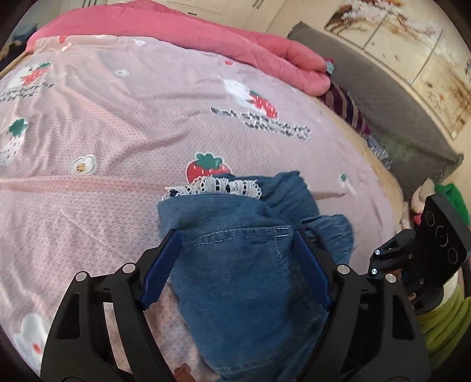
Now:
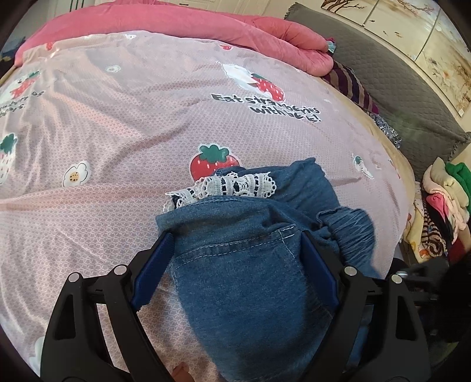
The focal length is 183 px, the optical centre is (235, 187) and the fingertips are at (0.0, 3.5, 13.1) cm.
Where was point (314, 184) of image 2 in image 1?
[295, 193]
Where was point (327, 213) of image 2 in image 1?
[309, 220]
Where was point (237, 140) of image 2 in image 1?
[230, 151]
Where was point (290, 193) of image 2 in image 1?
[274, 200]
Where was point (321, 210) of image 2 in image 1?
[303, 217]
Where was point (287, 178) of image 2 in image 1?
[271, 186]
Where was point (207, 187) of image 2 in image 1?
[204, 184]
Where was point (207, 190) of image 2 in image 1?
[204, 187]
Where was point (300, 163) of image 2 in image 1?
[284, 175]
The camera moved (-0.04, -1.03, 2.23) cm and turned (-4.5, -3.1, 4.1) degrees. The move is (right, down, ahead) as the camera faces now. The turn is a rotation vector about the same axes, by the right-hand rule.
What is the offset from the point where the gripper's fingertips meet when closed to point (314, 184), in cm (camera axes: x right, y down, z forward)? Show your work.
In image 1: (295, 193)
Lens distortion: small
Corrected for the turn = (295, 193) rotated by (4.5, 3.1, -4.1) degrees = (306, 174)
Shift in y = 174 - 184 = -10 px
Pixels from centre = 174 - 187 = -13 px
Depth = (focal length · move down - pixels from centre · move ahead) / shift = (183 · (-1.03) - (-13) · 2.23) / (-10) = (-188.49 - (-28.99)) / (-10) = -159.5 / (-10) = 15.9 cm
Right of the camera ≈ 7.4 cm
Down from the camera ≈ -0.3 cm
From the fingertips = (right, down, depth) - fingertips = (7.4, -0.3, 15.9) - (0.0, 3.5, 13.1) = (7.4, -3.8, 2.8) cm
Would the fingertips close on that exact spot? no
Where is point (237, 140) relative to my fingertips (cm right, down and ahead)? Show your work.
In image 1: (230, 151)
Lens distortion: small
Corrected for the turn = (230, 151) rotated by (4.5, 3.1, -4.1) degrees = (237, 136)
Shift in y = 136 - 140 = -4 px, too small to triangulate
Estimated depth ≈ 22.5 cm
Right of the camera ≈ 0.2 cm
Down from the camera ≈ -6.0 cm
From the fingertips = (right, down, depth) - fingertips = (0.2, -6.0, 22.5) - (0.0, 3.5, 13.1) = (0.2, -9.5, 9.4) cm
Would the fingertips close on that exact spot? no
